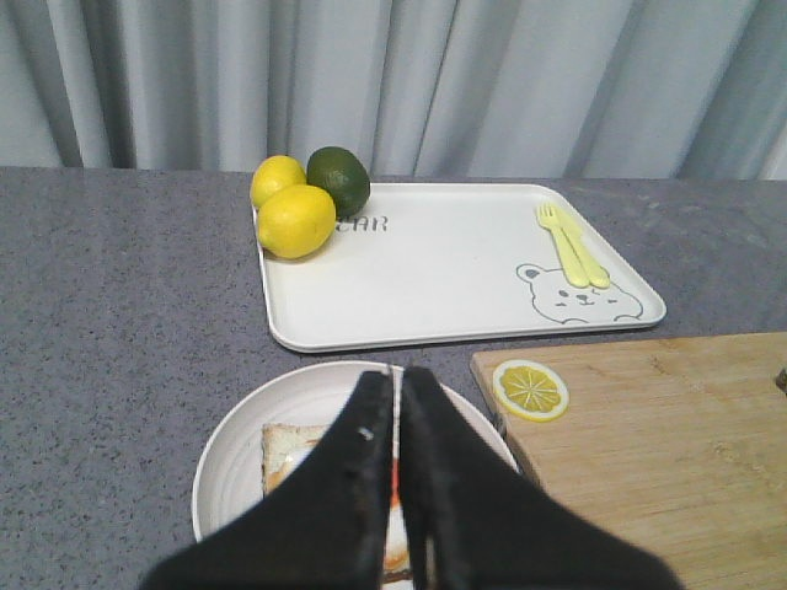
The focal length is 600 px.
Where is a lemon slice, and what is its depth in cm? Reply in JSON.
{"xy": [529, 387], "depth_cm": 45.8}
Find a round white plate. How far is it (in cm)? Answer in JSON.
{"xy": [308, 396], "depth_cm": 42.9}
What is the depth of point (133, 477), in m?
0.373
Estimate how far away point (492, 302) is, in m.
0.566
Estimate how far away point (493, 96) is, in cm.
78.6
